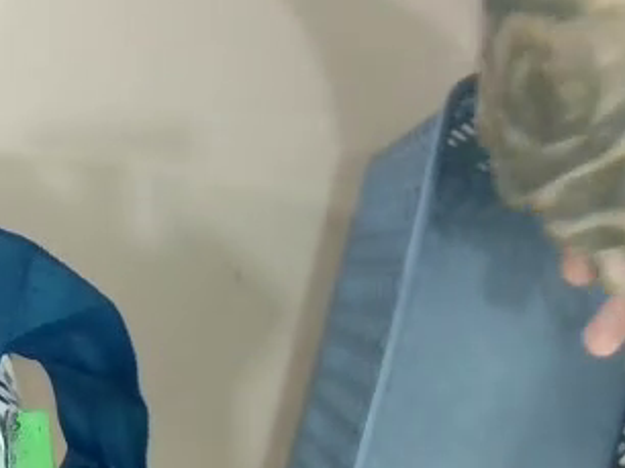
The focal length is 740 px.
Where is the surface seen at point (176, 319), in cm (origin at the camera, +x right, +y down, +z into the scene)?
(-6.9, 4.4, 37.4)

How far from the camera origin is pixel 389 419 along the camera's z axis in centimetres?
37.9

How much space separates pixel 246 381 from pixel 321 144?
12.9 centimetres

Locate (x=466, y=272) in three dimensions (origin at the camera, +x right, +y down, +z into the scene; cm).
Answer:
(8.2, 1.9, 38.8)

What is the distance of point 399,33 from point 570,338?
7.43 inches

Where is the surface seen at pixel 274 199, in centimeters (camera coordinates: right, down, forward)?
(-1.9, -1.8, 38.5)

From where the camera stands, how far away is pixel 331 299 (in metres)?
0.365

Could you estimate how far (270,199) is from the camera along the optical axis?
38.4 cm

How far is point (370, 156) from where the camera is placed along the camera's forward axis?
39.0 cm

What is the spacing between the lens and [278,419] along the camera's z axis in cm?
37.4

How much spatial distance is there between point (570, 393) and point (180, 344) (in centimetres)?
21.4

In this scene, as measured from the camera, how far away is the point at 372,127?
39.2 centimetres

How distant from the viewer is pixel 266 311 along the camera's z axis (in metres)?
0.379

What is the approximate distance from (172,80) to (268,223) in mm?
90

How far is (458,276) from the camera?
38.7 centimetres

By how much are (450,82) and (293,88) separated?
0.282ft

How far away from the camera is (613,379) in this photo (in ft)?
1.292
